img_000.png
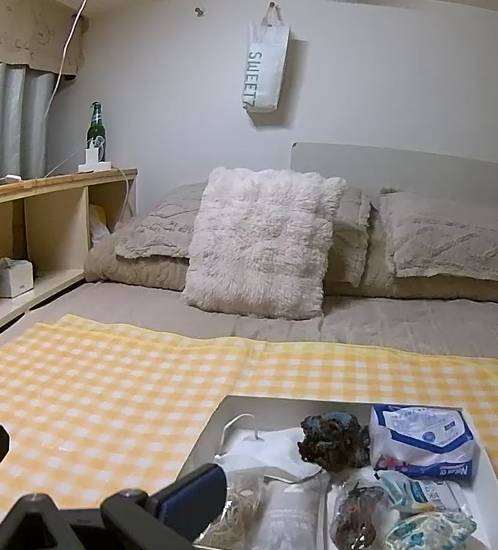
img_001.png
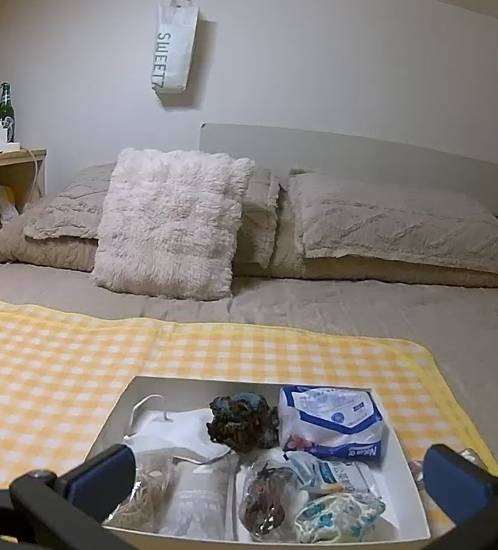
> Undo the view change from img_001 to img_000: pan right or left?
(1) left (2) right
(2)
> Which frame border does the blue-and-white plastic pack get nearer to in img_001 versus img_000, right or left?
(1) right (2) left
(2)
